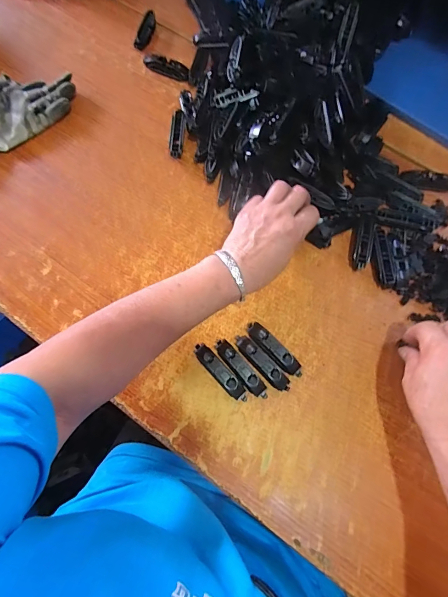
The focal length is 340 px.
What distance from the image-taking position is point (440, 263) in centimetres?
42.8

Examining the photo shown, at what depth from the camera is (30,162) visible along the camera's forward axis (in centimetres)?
49.4

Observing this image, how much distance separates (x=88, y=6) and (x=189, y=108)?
0.290 m

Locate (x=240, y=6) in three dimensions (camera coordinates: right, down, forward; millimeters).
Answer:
(27, -468, 548)

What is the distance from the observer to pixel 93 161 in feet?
1.609

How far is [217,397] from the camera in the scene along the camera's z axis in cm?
39.3

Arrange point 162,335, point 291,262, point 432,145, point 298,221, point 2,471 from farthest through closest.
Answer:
1. point 432,145
2. point 291,262
3. point 298,221
4. point 162,335
5. point 2,471

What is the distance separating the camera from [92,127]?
0.511m

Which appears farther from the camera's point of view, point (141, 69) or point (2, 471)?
point (141, 69)

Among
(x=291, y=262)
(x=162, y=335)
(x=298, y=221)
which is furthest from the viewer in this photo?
(x=291, y=262)

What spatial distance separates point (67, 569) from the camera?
0.699ft

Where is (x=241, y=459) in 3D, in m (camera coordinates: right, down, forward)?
(0.019, 0.176, 0.374)

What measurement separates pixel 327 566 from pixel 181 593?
17.5cm

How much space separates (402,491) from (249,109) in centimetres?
49.4

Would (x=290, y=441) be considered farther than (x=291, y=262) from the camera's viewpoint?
No

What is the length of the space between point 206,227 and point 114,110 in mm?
247

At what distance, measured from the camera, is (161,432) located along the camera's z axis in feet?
1.255

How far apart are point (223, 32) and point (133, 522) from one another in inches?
25.46

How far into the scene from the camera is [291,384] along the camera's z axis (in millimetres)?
396

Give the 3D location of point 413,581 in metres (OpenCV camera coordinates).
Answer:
(0.189, 0.282, 0.341)

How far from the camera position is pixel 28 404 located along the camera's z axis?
0.257m

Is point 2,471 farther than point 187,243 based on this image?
No

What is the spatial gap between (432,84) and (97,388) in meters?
0.622
